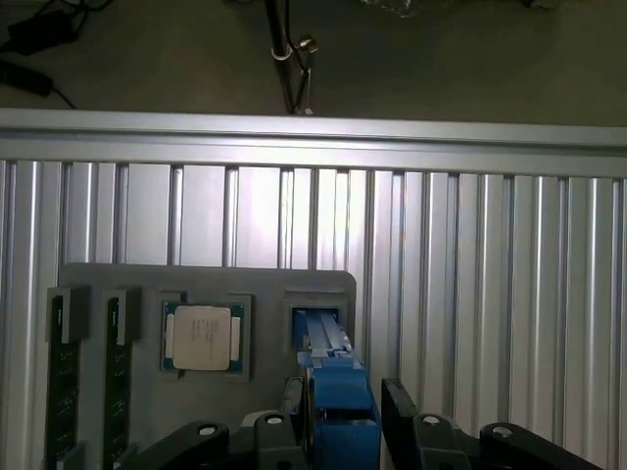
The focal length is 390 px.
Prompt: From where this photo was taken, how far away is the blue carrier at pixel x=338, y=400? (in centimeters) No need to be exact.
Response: 11 centimeters

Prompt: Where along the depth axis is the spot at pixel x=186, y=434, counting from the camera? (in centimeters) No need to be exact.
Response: 9 centimeters

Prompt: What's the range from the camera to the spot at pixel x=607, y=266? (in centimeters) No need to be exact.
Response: 28 centimeters

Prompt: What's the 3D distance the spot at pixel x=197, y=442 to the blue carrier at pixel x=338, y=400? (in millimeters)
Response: 41 millimeters

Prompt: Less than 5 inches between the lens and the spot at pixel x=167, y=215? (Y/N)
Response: N

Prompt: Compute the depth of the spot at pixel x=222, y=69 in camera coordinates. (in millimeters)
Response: 1123 millimeters

